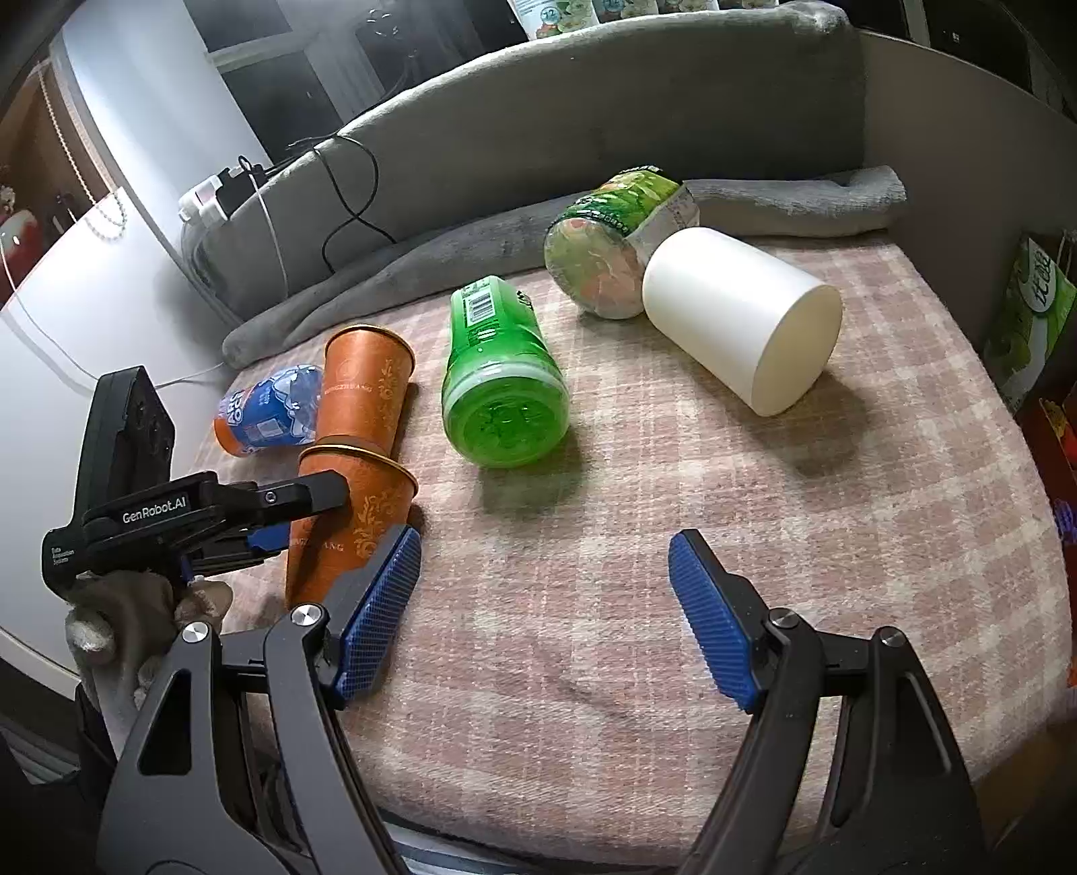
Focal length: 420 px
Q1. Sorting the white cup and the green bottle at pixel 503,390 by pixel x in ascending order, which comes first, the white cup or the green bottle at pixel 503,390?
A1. the green bottle

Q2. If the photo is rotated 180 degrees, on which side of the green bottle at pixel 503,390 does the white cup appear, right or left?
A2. left

